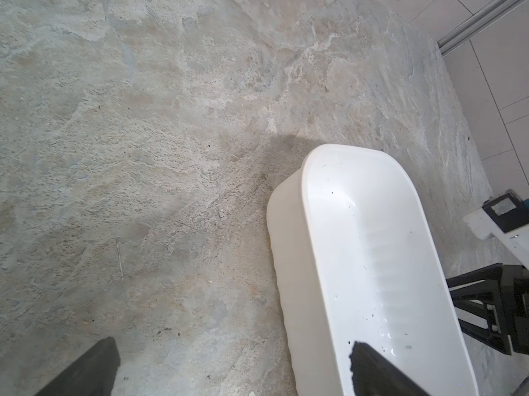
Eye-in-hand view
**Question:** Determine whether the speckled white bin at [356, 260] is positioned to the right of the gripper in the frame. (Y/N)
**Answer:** Y.

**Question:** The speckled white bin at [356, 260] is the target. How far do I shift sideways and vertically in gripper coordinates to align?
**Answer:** Right 132 millimetres / down 102 millimetres.

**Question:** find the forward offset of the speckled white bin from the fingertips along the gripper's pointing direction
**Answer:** 162 millimetres.

